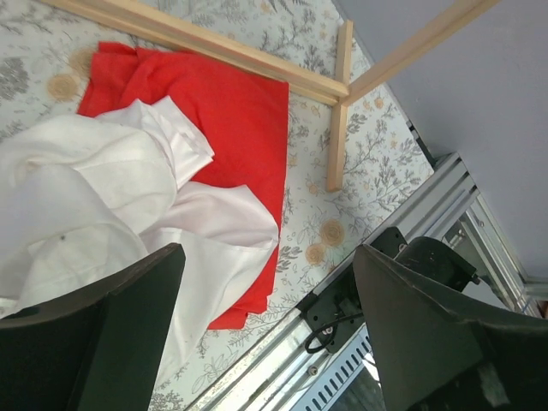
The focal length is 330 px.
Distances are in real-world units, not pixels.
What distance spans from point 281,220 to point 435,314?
1.163 feet

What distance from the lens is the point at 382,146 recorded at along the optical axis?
1.730 feet

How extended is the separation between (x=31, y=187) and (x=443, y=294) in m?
0.198

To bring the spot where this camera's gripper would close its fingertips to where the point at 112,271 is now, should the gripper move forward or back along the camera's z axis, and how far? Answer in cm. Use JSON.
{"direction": "forward", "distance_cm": 9.7}

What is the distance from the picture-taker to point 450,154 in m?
0.602

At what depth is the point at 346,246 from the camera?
47.0 centimetres

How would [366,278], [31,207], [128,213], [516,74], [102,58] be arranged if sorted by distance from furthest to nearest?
[516,74], [102,58], [128,213], [31,207], [366,278]

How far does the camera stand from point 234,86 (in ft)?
1.340

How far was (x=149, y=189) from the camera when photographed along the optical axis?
0.282 meters

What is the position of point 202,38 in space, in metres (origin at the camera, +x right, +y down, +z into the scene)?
(-0.085, -0.197, 0.381)

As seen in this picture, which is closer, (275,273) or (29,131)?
(29,131)

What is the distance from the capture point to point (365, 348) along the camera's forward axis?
456 mm

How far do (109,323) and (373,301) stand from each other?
8.8 cm

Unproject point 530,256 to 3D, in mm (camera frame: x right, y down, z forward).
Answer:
(469, 85, 606)

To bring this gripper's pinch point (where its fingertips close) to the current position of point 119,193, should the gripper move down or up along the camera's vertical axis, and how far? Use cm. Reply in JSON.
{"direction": "up", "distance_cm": 3.2}

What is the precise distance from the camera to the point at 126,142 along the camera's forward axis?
25.7 cm

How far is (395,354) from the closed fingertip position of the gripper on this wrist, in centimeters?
6.7

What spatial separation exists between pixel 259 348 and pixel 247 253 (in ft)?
0.483

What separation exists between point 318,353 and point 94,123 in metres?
0.361

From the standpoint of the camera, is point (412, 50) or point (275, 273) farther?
point (275, 273)

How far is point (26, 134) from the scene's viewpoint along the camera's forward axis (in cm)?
20.2

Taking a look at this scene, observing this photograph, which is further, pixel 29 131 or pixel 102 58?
pixel 102 58

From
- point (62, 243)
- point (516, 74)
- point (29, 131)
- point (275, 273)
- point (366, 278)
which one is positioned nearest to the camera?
point (366, 278)

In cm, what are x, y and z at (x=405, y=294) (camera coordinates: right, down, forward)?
(3.7, 2.4, 9.4)

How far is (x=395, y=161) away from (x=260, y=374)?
0.372 m

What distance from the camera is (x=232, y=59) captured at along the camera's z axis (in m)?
0.417

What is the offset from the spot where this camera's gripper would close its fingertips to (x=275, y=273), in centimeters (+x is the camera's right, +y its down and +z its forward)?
(0.3, 6.1, 26.9)
